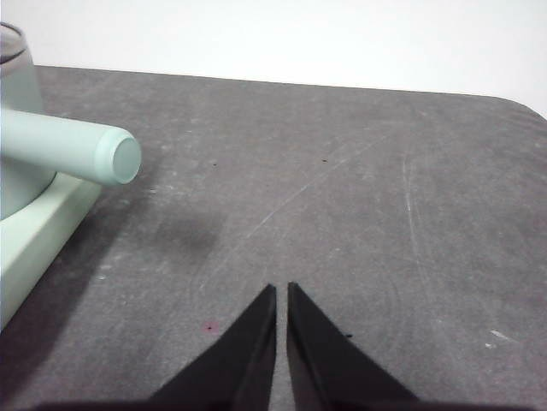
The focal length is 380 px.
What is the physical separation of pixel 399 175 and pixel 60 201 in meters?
0.34

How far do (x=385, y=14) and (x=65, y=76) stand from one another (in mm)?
528

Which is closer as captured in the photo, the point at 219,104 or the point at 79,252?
the point at 79,252

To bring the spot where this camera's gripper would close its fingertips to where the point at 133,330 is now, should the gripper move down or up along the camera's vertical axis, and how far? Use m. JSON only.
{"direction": "down", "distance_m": 0.049}

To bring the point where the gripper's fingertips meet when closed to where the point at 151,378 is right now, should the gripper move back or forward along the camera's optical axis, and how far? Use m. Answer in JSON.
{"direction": "forward", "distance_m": 0.093}

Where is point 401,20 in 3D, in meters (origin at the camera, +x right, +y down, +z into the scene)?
(0.198, -0.302, 0.635)

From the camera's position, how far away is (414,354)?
0.24m

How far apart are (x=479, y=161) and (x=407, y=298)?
27.9cm

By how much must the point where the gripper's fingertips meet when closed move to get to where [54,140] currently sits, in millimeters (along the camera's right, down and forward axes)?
(-116, -62, 74)

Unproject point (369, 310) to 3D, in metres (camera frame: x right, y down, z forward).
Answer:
(0.062, 0.074, 0.269)

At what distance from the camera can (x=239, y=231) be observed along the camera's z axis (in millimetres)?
331

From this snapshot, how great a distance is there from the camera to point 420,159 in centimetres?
47.2

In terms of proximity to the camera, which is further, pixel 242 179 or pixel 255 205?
pixel 242 179

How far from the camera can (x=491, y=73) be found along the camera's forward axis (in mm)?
678

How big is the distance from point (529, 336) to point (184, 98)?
20.27 inches

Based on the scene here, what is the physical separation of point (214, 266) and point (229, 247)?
0.03 meters

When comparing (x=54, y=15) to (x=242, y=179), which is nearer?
(x=242, y=179)

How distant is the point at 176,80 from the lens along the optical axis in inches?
25.70

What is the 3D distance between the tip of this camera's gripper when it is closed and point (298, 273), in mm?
173

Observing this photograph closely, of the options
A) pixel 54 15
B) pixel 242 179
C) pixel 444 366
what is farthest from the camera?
pixel 54 15

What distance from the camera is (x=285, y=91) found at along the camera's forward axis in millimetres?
652

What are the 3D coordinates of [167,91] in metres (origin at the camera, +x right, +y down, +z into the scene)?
(-0.178, -0.178, 0.608)

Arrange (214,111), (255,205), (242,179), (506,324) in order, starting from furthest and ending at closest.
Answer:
1. (214,111)
2. (242,179)
3. (255,205)
4. (506,324)

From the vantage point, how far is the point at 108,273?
0.28m

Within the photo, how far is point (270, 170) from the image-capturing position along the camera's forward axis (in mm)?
423

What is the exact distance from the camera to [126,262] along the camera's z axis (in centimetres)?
29.0

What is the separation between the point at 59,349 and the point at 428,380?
218 millimetres
